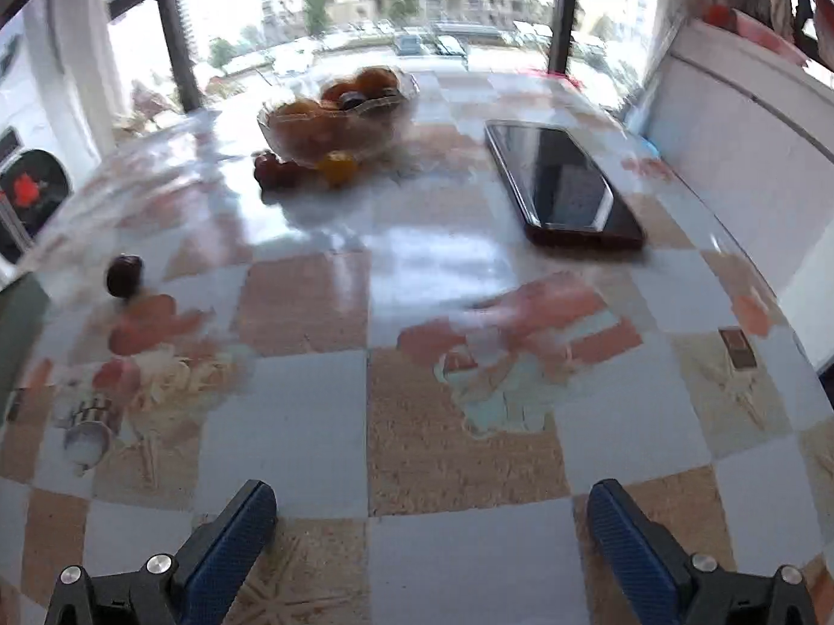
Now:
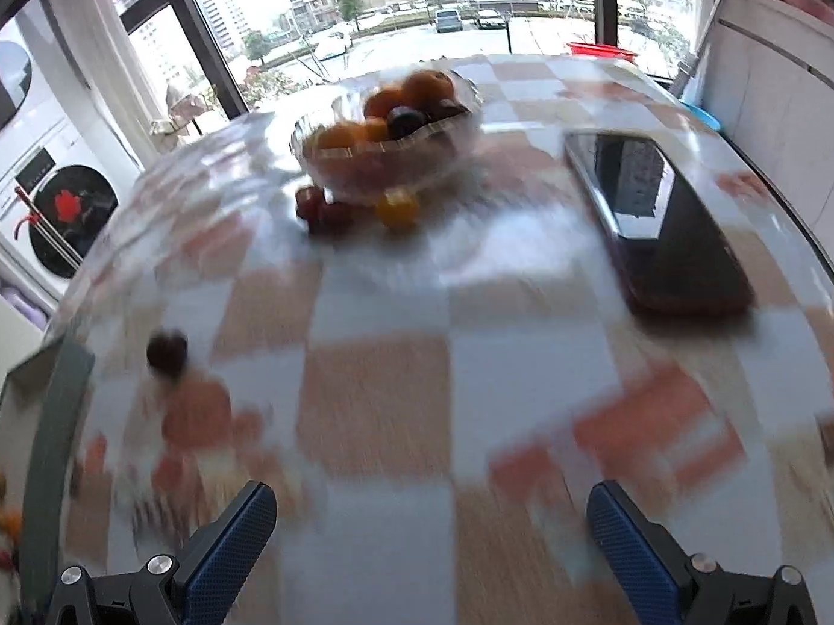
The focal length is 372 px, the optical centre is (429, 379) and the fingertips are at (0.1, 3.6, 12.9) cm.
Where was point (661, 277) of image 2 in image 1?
[557, 215]
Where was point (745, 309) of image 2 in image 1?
[639, 246]
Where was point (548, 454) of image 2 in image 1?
[455, 332]
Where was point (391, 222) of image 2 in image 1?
[333, 177]
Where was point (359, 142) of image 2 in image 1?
[314, 110]
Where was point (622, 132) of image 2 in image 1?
[540, 125]
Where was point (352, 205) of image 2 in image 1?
[301, 167]
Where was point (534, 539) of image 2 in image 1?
[441, 393]
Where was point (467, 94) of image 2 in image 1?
[407, 86]
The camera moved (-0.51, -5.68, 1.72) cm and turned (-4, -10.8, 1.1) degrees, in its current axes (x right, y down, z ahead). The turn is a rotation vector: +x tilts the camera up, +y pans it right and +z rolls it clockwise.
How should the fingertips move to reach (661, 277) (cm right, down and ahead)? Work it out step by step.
Same point in image 1: (557, 215)
Lens distortion: too large to triangulate
Estimated depth ≈ 14.2 cm
Right of the camera ≈ 10.7 cm
Down from the camera ≈ -4.7 cm
Offset = (right, down, depth) - fingertips = (10.7, -4.7, 14.2) - (0.1, 3.6, 12.9) = (10.6, -8.3, 1.3) cm
Between the fingers? no
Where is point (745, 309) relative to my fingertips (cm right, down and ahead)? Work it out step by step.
Same point in image 1: (639, 246)
Lens distortion: too large to triangulate
Estimated depth ≈ 12.7 cm
Right of the camera ≈ 15.1 cm
Down from the camera ≈ -3.3 cm
Offset = (right, down, depth) - fingertips = (15.1, -3.3, 12.7) - (0.1, 3.6, 12.9) = (15.0, -6.9, -0.2) cm
Between the fingers? no
